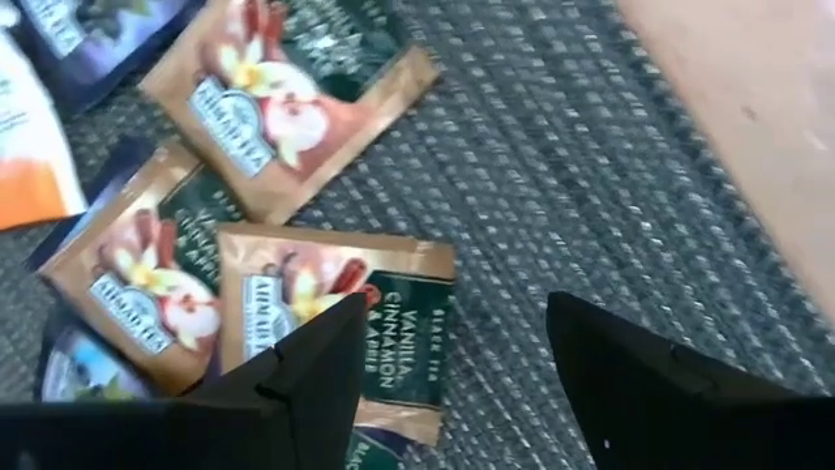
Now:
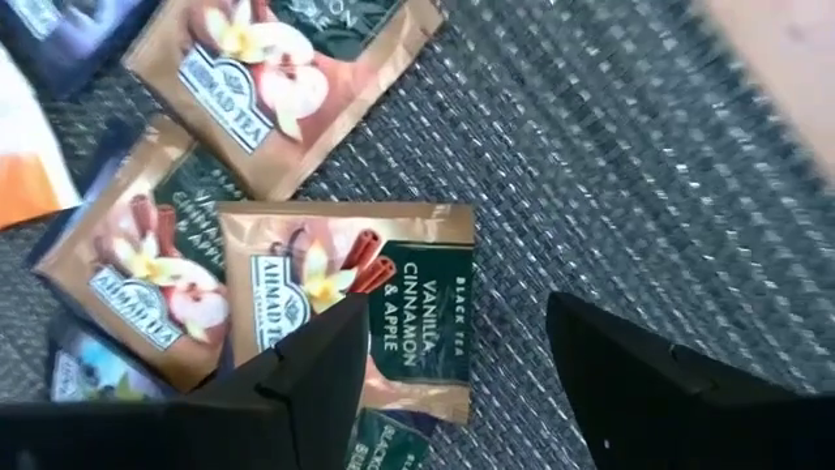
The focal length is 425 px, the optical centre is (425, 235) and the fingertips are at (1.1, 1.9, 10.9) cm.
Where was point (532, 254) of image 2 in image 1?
[506, 292]
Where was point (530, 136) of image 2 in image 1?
[511, 184]
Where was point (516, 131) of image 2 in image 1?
[498, 178]
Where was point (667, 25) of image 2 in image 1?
[638, 96]
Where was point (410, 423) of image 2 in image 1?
[383, 441]
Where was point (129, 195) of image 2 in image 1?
[135, 208]
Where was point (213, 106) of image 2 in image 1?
[220, 133]
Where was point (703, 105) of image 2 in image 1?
[667, 170]
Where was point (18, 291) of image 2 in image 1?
[17, 287]
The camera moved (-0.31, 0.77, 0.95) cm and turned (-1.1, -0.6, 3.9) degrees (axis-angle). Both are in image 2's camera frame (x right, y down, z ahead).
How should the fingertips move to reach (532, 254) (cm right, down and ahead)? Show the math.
In image 1: (506, 292)
Lens distortion: small
Without the rotation = (506, 292) rotated by (1.1, 0.6, -3.9) degrees = (514, 278)
Parallax in y = 278 - 254 = 24 px
Pixels from centre = 278 - 235 = 43 px
Depth = (focal length · move down - pixels from centre · move ahead) / parallax = (425 · 0.77 - 43 · 0.95) / 24 = (327.25 - 40.85) / 24 = 286.4 / 24 = 11.9 cm
Right of the camera = (x - centre x) · depth / focal length = (532 - 425) · 11.9 / 425 = 3.0 cm
Down from the camera = (y - centre y) · depth / focal length = (254 - 235) · 11.9 / 425 = 0.5 cm
From the fingertips = (right, down, depth) - fingertips = (3.0, 0.5, 11.9) - (1.1, 1.9, 10.9) = (1.9, -1.4, 1.0) cm
Between the fingers? maybe
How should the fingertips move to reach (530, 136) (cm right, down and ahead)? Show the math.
In image 1: (511, 184)
Lens distortion: small
Without the rotation = (511, 184) rotated by (1.1, 0.6, -3.9) degrees = (512, 170)
Parallax in y = 170 - 136 = 34 px
Pixels from centre = 170 - 235 = -65 px
Depth = (focal length · move down - pixels from centre · move ahead) / parallax = (425 · 0.77 - (-65) · 0.95) / 34 = (327.25 - (-61.75)) / 34 = 389 / 34 = 11.4 cm
Right of the camera = (x - centre x) · depth / focal length = (530 - 425) · 11.4 / 425 = 2.8 cm
Down from the camera = (y - centre y) · depth / focal length = (136 - 235) · 11.4 / 425 = -2.7 cm
From the fingertips = (right, down, depth) - fingertips = (2.8, -2.7, 11.4) - (1.1, 1.9, 10.9) = (1.7, -4.6, 0.5) cm
Between the fingers? no
